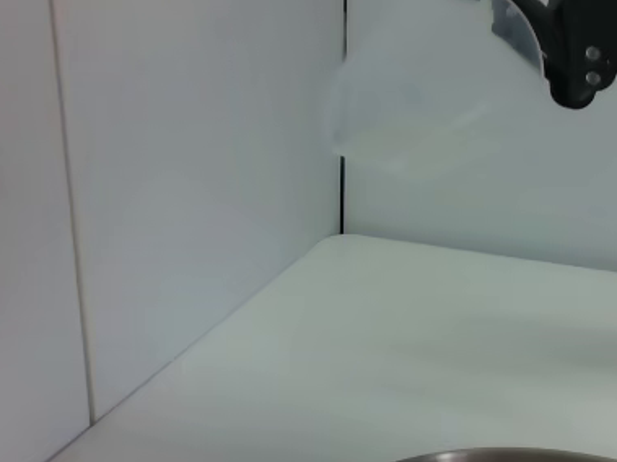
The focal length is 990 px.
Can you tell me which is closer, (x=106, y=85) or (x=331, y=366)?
(x=106, y=85)

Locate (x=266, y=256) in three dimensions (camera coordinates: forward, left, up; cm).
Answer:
(80.4, 3.4, -2.0)

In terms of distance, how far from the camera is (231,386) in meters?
0.654

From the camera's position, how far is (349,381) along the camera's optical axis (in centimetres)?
66.1

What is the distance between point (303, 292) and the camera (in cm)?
80.4

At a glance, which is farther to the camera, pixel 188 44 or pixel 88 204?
pixel 188 44

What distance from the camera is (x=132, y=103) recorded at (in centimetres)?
59.6

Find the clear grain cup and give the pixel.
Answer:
[406, 95]

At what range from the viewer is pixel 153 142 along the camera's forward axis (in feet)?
2.042

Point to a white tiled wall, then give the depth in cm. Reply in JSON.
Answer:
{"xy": [183, 187], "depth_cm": 66.5}

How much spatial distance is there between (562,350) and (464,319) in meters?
0.081

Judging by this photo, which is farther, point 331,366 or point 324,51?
point 324,51

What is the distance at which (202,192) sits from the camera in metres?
0.689

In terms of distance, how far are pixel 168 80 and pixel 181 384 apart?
19.9cm

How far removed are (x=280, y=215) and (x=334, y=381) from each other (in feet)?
0.651

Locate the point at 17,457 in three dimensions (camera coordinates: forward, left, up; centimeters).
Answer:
(54.4, 16.0, -12.5)

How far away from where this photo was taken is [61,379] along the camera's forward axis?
570 mm

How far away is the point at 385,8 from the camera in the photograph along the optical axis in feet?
2.823

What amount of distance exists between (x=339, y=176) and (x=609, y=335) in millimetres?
307
